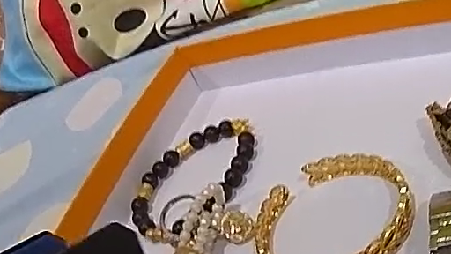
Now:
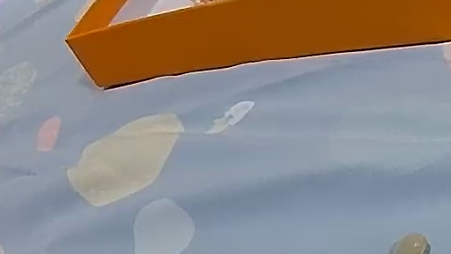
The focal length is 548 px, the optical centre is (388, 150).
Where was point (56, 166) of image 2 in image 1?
out of view
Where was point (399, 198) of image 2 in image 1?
out of view
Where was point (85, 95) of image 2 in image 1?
out of view
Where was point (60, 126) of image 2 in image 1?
out of view
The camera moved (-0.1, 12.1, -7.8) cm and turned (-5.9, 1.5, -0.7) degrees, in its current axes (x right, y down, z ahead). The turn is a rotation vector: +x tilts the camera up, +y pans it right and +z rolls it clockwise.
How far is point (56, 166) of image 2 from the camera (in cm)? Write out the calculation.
In image 1: out of view, so can't triangulate
Depth by eye: about 21.2 cm
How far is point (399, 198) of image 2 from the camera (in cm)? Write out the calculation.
In image 1: out of view, so can't triangulate
Depth by eye: about 15.5 cm
